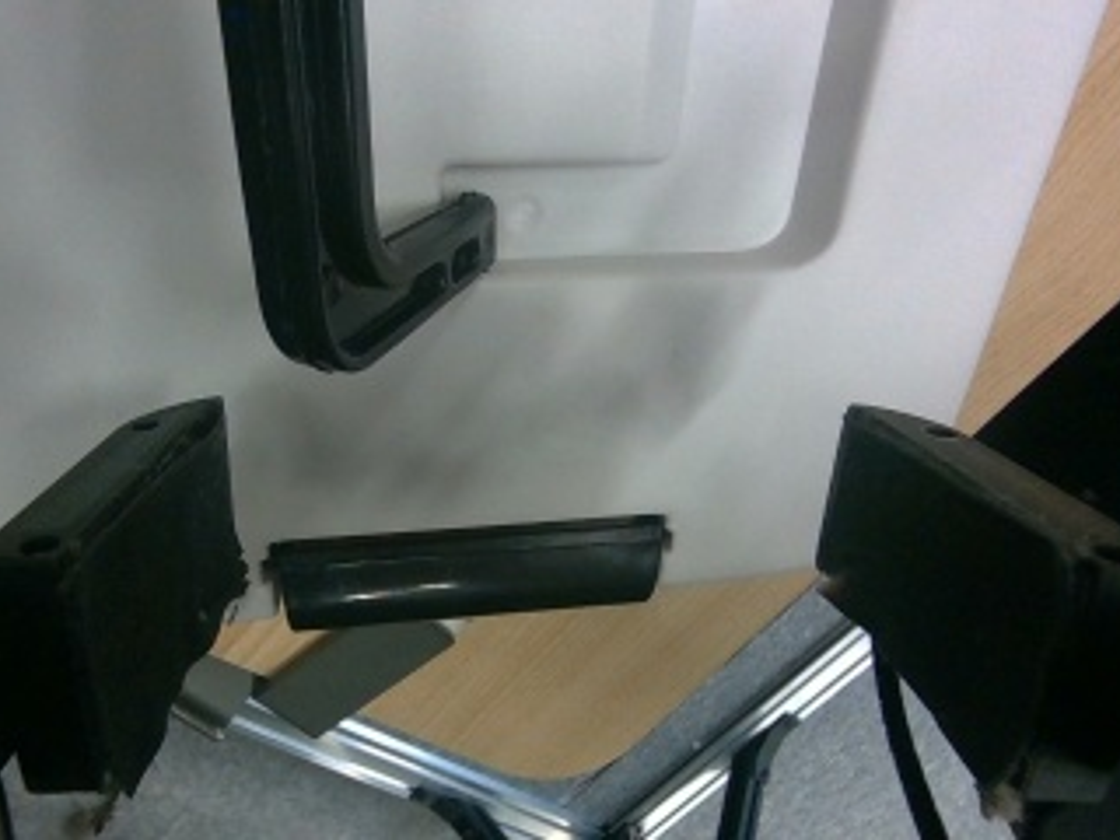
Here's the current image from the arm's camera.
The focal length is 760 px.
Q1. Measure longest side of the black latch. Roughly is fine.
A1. The estimated length of the black latch is 7 cm.

